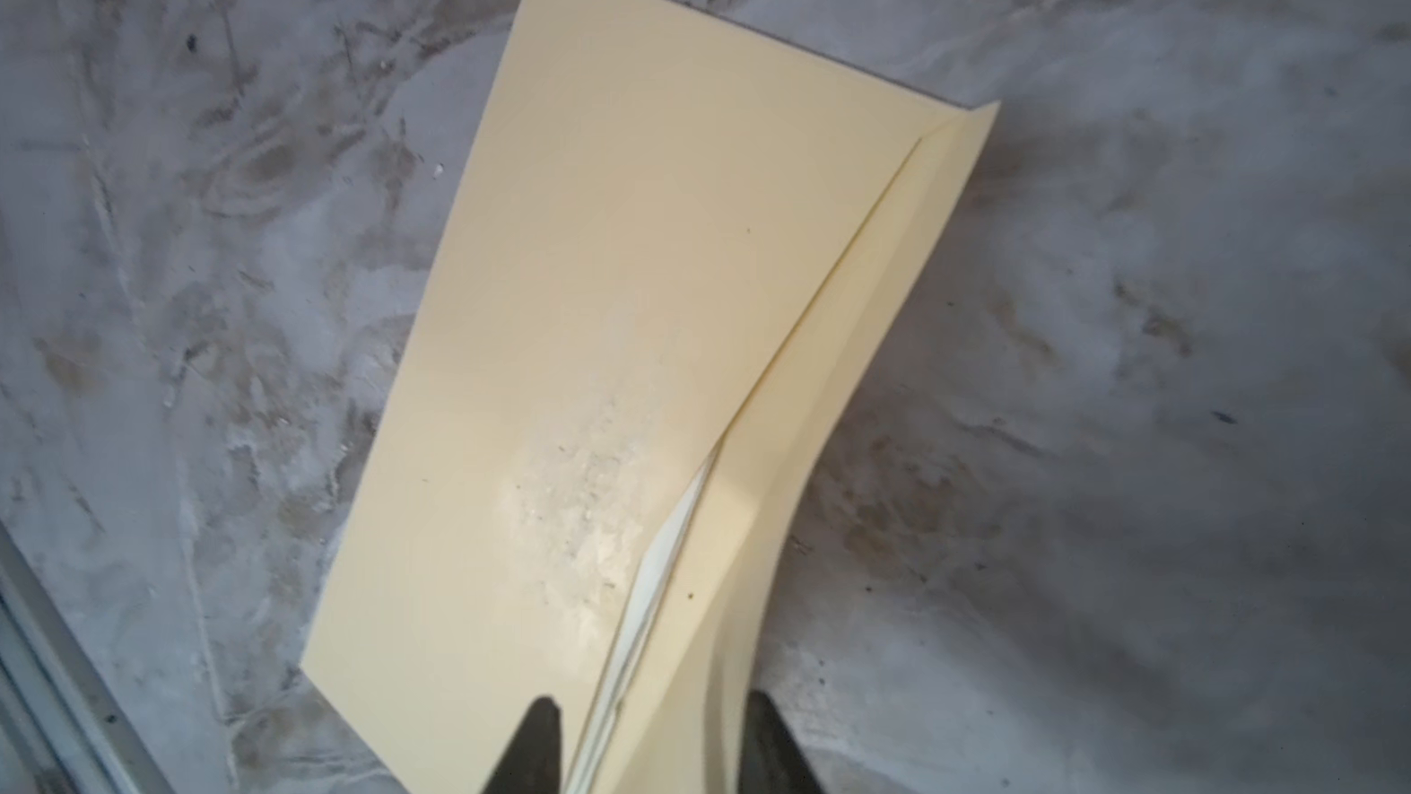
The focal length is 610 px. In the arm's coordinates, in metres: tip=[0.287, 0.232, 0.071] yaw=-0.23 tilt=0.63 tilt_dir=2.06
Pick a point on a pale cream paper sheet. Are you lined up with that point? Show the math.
Pale cream paper sheet: pixel (666, 550)
Spot straight below the gripper: (733, 617)
Gap right in the image ≈ -0.017 m
Gap up in the image ≈ 0.011 m
Image right, in the arm's axes = (cos(yaw), sin(yaw)) = (cos(-0.23), sin(-0.23)) = (0.974, -0.228)
Image up, in the arm's axes = (-sin(yaw), cos(yaw)) = (0.228, 0.974)
Move = gap right × image right + gap up × image up = -0.017 × (0.974, -0.228) + 0.011 × (0.228, 0.974) = (-0.014, 0.015) m
Goal = tip + move = (0.287, 0.232) + (-0.014, 0.015) = (0.273, 0.247) m
Distance to move = √((-0.014)² + 0.015²) = 0.021 m
Lined up (within 0.02 m)? 0.021 ≥ 0.02, so no
